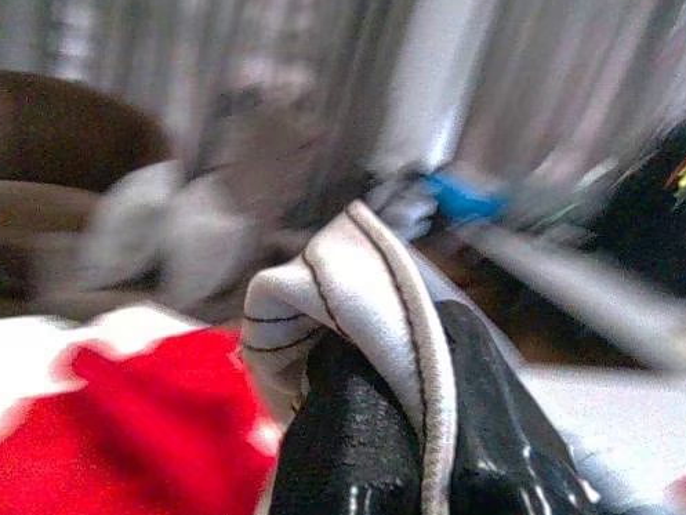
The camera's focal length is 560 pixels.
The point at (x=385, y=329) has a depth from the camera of 6.7 cm.
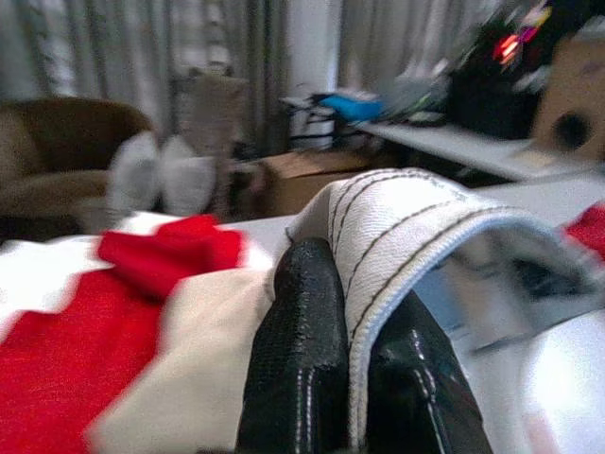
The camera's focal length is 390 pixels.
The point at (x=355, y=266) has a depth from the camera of 6.6 cm.
